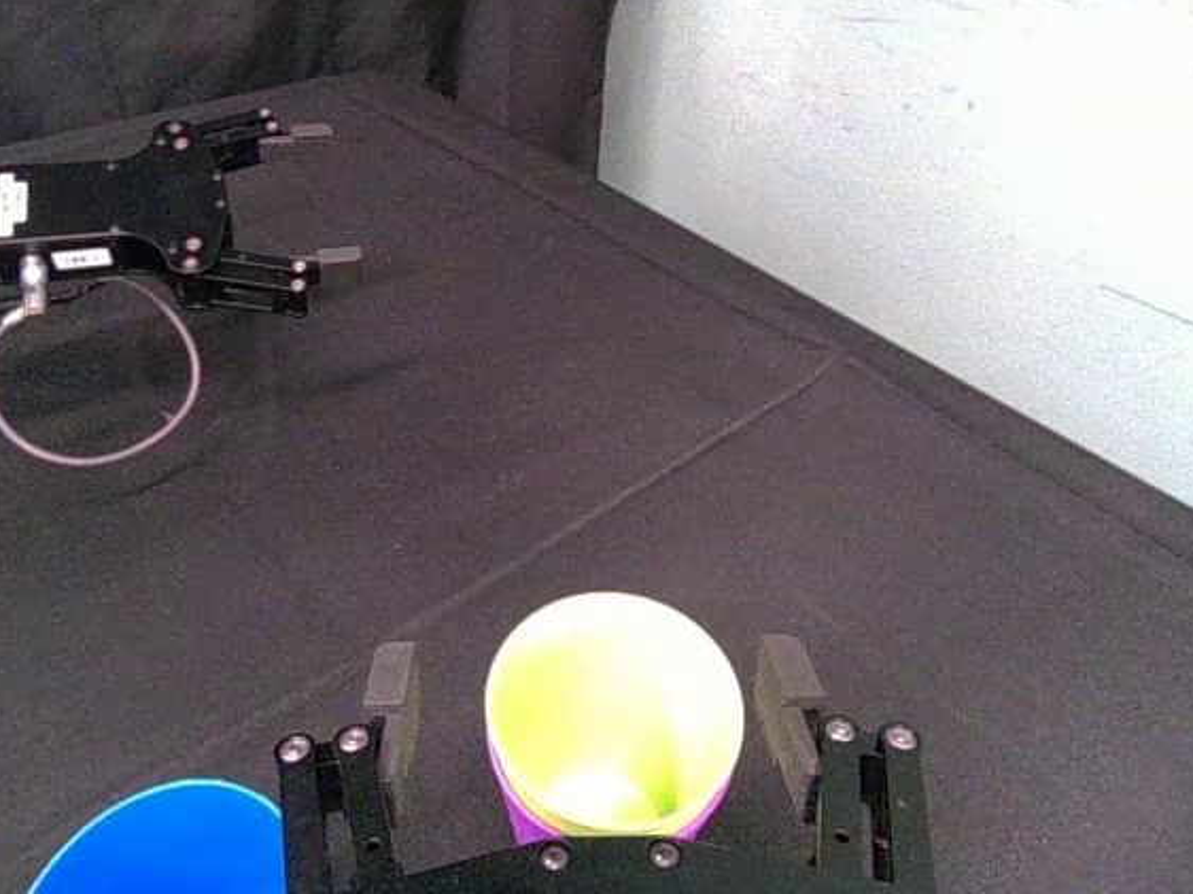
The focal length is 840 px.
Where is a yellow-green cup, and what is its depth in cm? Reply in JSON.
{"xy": [614, 701], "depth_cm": 23.8}
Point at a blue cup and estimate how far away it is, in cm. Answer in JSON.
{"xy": [183, 835], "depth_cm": 20.8}
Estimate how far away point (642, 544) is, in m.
0.37
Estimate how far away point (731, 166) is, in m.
0.89
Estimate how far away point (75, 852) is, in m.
0.19
